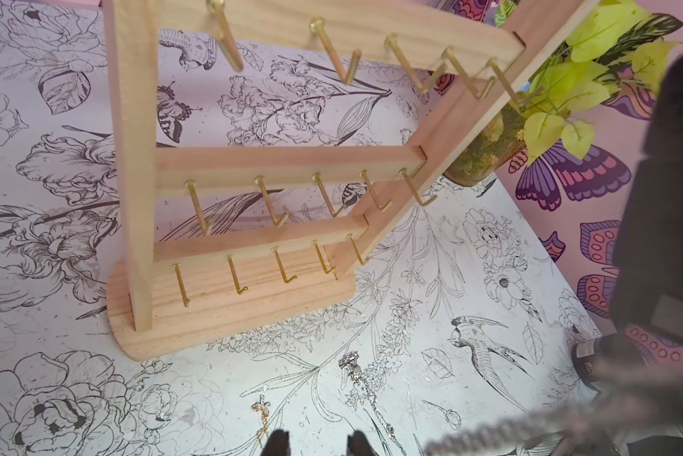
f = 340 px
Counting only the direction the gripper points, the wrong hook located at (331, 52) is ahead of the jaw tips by 8.5 cm.
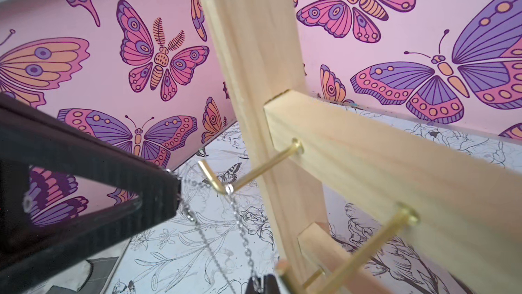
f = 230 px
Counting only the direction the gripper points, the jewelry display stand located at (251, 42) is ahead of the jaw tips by 3.4 cm.
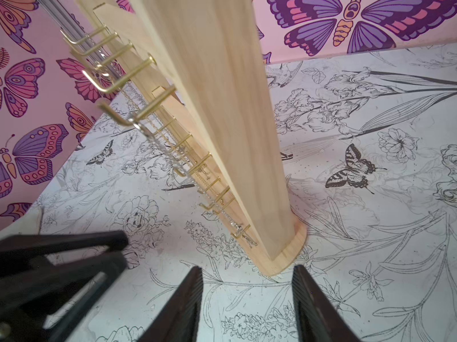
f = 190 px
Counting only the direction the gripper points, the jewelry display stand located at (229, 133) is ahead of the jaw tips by 4.7 cm.
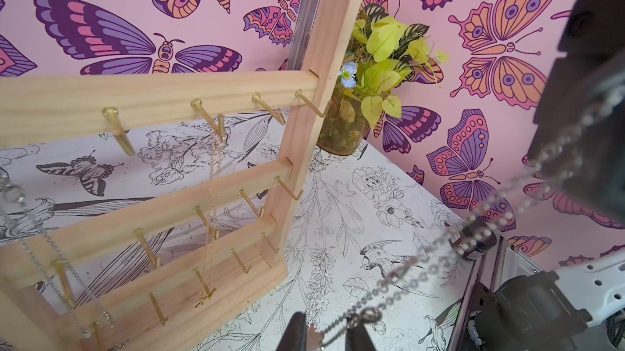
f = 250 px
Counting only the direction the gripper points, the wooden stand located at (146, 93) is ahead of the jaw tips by 7.1 cm.
